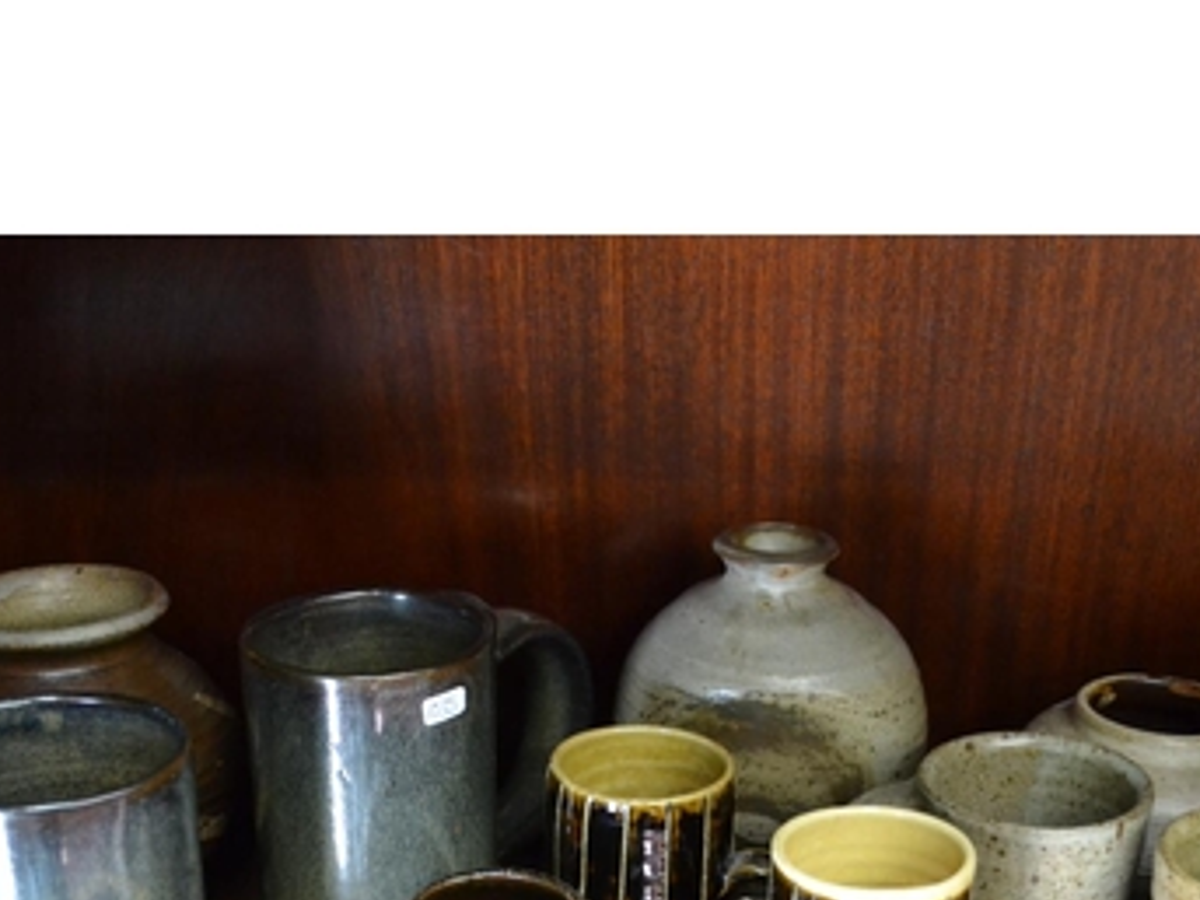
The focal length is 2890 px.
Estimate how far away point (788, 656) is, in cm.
95.0
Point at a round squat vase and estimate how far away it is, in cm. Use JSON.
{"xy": [85, 660], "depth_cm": 92.2}
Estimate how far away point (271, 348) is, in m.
0.99
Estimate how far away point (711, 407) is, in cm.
100.9
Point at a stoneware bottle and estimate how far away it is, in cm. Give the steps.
Location: (781, 677)
Edge pixels: (690, 590), (893, 779)
Apparent span = √((893 − 690)² + (779 − 590)²) = 277 px
Physical span ≈ 9.2 cm
Depth = focal length × physical span ÷ apparent span = 2890 × 9.2 ÷ 277 = 96.0 cm
